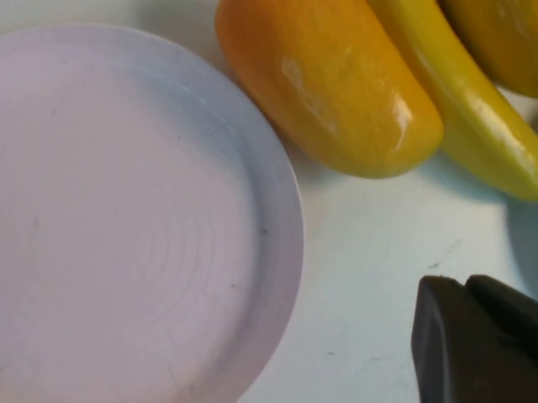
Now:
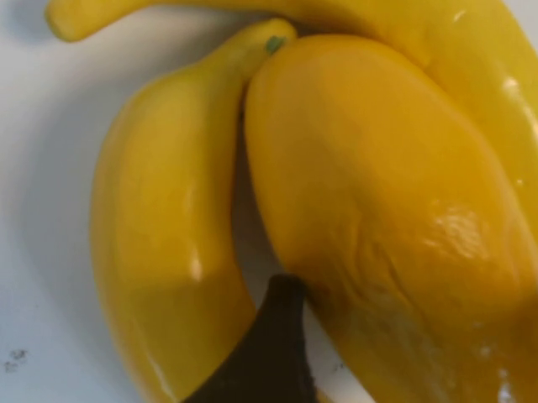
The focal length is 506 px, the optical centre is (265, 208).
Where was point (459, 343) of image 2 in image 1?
out of view
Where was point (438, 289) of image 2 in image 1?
out of view
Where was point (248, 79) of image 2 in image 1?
out of view
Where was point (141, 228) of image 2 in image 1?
out of view
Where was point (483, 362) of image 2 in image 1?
out of view
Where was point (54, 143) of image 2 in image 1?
out of view
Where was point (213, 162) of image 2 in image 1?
out of view
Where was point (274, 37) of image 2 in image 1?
out of view
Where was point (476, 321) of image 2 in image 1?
out of view
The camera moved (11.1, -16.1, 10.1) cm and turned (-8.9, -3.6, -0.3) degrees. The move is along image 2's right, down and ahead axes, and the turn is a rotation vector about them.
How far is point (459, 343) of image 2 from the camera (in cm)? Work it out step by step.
Same point in image 1: out of view, so can't triangulate
Depth by eye ≈ 10.0 cm
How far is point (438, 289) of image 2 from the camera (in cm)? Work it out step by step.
Same point in image 1: out of view, so can't triangulate
Depth by eye ≈ 9.9 cm
